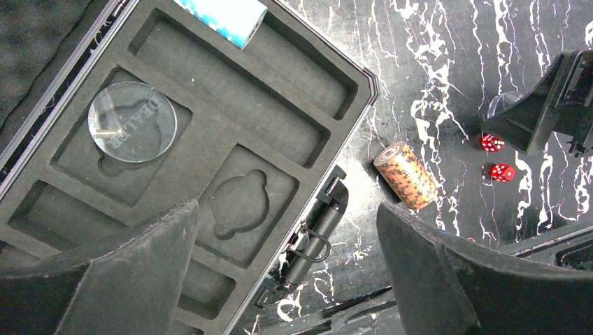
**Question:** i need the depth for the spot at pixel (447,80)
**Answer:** 14.1 inches

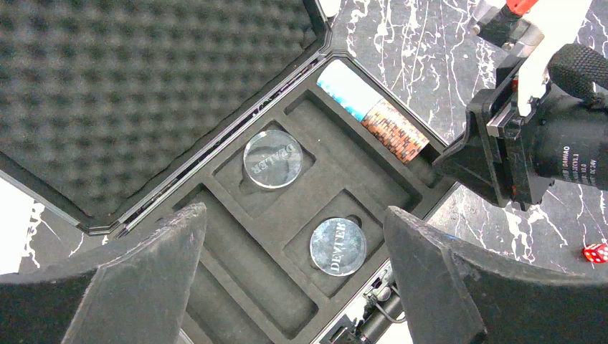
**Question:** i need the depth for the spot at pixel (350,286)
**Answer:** 11.8 inches

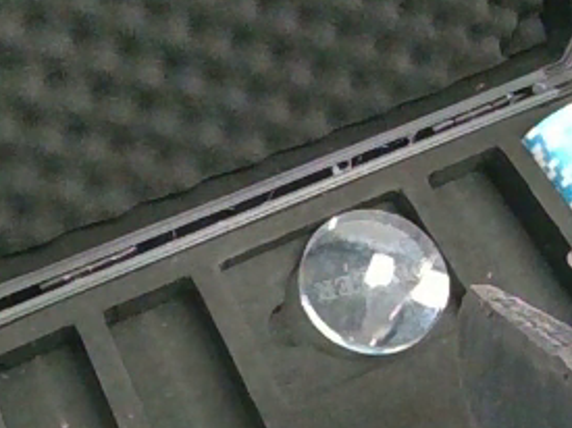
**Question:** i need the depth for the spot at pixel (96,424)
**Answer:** 14.3 inches

